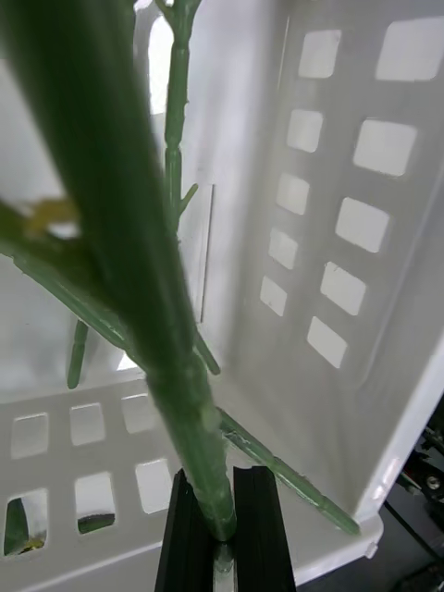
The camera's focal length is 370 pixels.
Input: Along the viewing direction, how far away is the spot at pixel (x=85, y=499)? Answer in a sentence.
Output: The spot at pixel (x=85, y=499) is at a depth of 0.151 m.
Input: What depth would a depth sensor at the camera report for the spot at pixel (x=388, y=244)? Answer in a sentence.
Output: From the viewpoint of this photo, the spot at pixel (x=388, y=244) is 0.117 m away.
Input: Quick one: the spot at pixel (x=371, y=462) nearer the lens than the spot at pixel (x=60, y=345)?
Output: yep
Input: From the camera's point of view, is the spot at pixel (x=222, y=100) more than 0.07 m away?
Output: yep
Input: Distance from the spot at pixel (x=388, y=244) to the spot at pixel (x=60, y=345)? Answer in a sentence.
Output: The Euclidean distance from the spot at pixel (x=60, y=345) to the spot at pixel (x=388, y=244) measures 0.147 m.
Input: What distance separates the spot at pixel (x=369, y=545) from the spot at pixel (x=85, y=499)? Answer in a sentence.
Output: Measured point to point, the spot at pixel (x=369, y=545) and the spot at pixel (x=85, y=499) are 0.120 m apart.
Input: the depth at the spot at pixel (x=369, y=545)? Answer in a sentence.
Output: The z-distance from the camera to the spot at pixel (x=369, y=545) is 0.150 m.
